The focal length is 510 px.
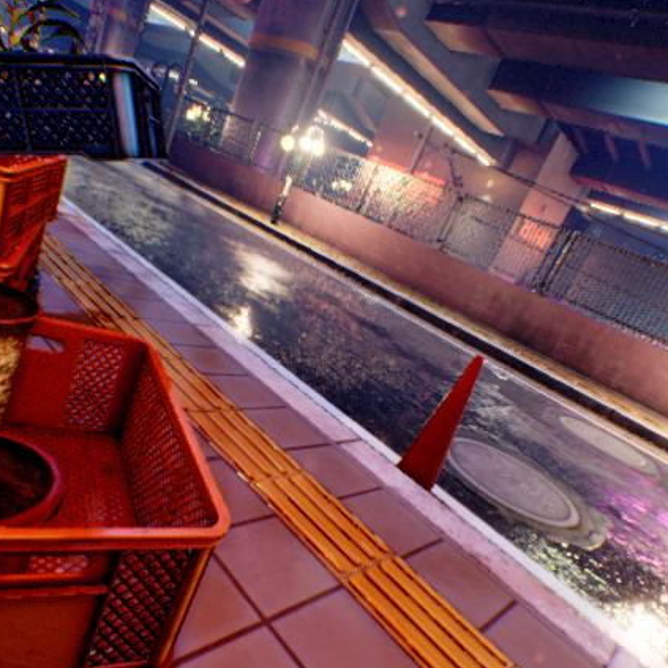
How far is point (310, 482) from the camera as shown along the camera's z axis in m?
2.00

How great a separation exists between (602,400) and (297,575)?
7.69 m

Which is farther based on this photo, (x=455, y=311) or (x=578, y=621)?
(x=455, y=311)

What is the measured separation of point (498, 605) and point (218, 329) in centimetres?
238

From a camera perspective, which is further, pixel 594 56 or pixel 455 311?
pixel 594 56

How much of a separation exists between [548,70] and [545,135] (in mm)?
7455

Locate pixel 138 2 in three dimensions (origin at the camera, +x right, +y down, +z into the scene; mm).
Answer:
(-9531, -15757, 26027)

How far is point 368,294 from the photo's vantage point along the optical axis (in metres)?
9.91

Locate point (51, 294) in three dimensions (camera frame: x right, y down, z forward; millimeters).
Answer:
(-1573, -207, 2775)

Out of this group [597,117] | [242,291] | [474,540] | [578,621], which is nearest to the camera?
[578,621]

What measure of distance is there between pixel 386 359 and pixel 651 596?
3.24 meters

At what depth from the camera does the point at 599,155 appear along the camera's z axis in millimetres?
31227

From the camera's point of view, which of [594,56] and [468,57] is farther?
[468,57]

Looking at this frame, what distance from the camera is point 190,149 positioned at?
18129 mm

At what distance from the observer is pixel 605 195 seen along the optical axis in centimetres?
3584

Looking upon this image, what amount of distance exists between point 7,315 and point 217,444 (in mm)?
968

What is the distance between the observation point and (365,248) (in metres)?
13.0

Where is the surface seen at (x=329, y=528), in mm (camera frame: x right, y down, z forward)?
(-20, 710, 1763)

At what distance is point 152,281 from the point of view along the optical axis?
12.6 feet

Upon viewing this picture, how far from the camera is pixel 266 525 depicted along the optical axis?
1.63 m

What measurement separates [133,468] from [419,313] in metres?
8.44

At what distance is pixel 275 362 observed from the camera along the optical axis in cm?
393

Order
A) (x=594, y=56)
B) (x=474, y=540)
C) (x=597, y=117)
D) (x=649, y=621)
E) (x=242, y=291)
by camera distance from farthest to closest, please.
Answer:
(x=597, y=117) > (x=594, y=56) > (x=242, y=291) > (x=649, y=621) > (x=474, y=540)
